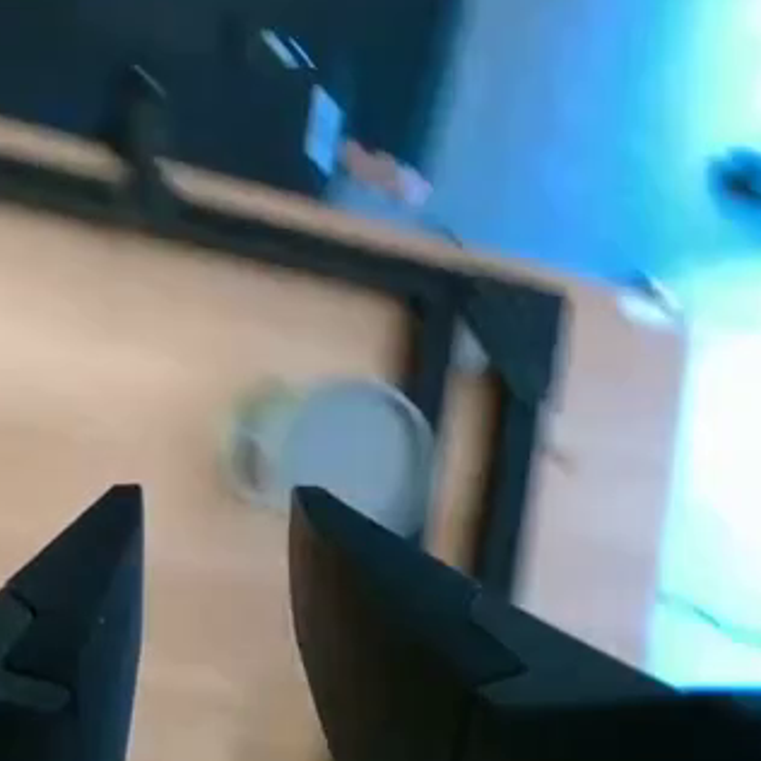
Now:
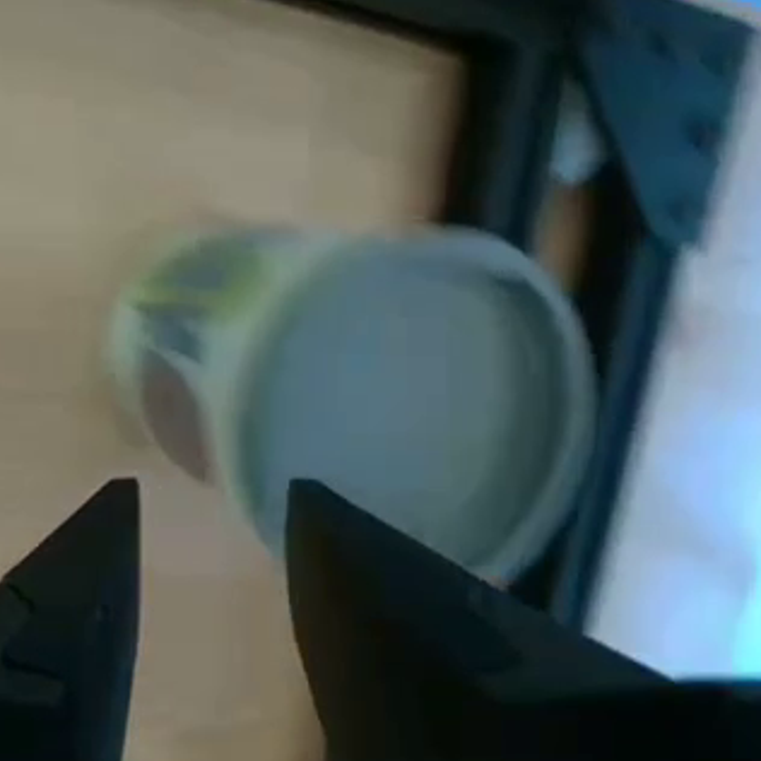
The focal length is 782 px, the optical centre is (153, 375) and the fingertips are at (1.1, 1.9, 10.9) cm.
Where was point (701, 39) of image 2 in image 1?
[534, 300]
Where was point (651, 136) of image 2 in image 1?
[512, 351]
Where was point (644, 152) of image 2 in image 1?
[509, 360]
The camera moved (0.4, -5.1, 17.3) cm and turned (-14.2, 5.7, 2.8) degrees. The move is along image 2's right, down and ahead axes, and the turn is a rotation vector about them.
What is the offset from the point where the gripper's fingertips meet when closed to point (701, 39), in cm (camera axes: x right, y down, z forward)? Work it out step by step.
Same point in image 1: (534, 300)
Lens distortion: small
Without the rotation = (534, 300) rotated by (14.2, -5.7, -2.8) degrees = (452, 86)
Parallax in x = 452 - 701 = -249 px
Pixels from centre = 452 - 153 = 299 px
Depth = (focal length × move right - pixels from centre × move ahead) / parallax = (782 × 0.4 - 299 × 17.3) / (-249) = (312.8 - 5172.7) / (-249) = -4859.9 / (-249) = 19.5 cm
Right of the camera ≈ 13.9 cm
Down from the camera ≈ -8.5 cm
From the fingertips = (right, down, depth) - fingertips = (13.9, -8.5, 19.5) - (1.1, 1.9, 10.9) = (12.8, -10.4, 8.6) cm
Would closing now pinch that exact spot? no
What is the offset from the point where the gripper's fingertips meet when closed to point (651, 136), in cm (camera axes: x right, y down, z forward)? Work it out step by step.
Same point in image 1: (512, 351)
Lens distortion: small
Without the rotation = (512, 351) rotated by (14.2, -5.7, -2.8) degrees = (428, 140)
Parallax in x = 428 - 651 = -223 px
Pixels from centre = 428 - 153 = 275 px
Depth = (focal length × move right - pixels from centre × move ahead) / parallax = (782 × 0.4 - 275 × 17.3) / (-223) = (312.8 - 4757.5) / (-223) = -4444.7 / (-223) = 19.9 cm
Right of the camera ≈ 12.8 cm
Down from the camera ≈ -6.2 cm
From the fingertips = (right, down, depth) - fingertips = (12.8, -6.2, 19.9) - (1.1, 1.9, 10.9) = (11.7, -8.1, 9.0) cm
Would closing now pinch that exact spot? no
